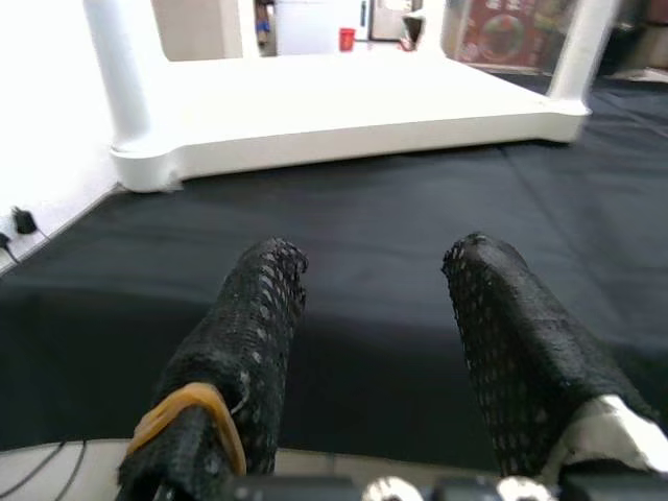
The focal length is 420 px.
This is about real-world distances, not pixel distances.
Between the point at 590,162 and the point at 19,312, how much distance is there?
579 millimetres

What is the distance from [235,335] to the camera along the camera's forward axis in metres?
0.06

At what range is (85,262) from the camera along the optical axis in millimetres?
312

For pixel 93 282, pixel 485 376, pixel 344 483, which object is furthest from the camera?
pixel 93 282

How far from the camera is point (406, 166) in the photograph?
47.2 centimetres

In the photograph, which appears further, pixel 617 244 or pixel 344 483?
pixel 617 244

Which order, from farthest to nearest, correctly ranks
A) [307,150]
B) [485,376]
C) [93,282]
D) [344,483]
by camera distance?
[307,150] > [93,282] > [485,376] > [344,483]

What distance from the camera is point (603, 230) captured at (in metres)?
0.36

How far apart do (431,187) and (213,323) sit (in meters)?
0.39

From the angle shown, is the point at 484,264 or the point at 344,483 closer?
the point at 344,483

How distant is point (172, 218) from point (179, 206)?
22 millimetres

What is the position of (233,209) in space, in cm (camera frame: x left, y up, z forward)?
(9.2, 3.1, 38.8)

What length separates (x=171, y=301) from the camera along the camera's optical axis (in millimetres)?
281

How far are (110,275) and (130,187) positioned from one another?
0.434 feet

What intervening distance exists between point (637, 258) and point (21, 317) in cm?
44.7

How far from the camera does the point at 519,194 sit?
1.363 feet

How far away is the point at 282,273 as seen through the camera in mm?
82

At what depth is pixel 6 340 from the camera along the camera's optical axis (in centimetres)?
29.2

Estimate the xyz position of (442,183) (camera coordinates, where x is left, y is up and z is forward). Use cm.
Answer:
(-11.3, 6.2, 43.6)

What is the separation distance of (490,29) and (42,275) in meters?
1.04

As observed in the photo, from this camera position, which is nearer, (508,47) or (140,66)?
(140,66)

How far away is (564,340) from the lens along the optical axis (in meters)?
0.06

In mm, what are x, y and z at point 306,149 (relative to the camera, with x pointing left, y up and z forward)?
(28, 100, 451)
